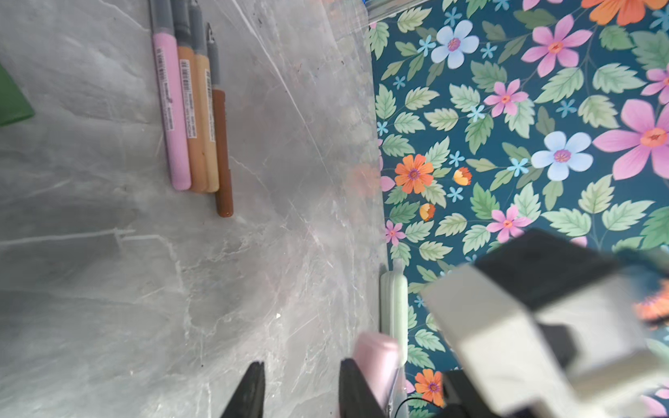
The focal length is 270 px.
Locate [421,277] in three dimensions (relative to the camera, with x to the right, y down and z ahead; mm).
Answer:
(211, 163, 699)

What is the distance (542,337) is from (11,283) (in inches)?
6.83

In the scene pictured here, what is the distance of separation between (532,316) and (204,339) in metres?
0.17

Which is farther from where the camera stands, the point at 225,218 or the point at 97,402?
the point at 225,218

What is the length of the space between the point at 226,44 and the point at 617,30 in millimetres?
683

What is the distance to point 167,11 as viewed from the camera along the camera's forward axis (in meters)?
0.15

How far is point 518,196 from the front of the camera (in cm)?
61.4

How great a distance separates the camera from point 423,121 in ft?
2.20

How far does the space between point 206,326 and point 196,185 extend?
0.278ft

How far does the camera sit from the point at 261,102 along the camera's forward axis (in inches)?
9.43

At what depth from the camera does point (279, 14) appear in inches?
11.08

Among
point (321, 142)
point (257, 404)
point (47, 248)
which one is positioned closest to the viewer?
point (257, 404)

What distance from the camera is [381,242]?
1.985 feet

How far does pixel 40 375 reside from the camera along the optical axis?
90 millimetres

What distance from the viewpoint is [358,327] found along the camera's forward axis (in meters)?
0.43

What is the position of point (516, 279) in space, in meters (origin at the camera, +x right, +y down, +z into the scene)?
(0.051, 0.019, 0.083)

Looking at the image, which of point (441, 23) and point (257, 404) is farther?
point (441, 23)

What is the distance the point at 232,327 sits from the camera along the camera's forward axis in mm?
185

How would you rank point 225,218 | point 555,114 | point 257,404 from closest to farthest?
point 257,404 < point 225,218 < point 555,114

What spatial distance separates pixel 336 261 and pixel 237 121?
0.714ft

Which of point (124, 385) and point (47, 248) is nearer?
point (47, 248)

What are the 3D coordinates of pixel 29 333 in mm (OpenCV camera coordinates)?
(-116, 44, 89)

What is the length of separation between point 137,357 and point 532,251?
17.3 cm
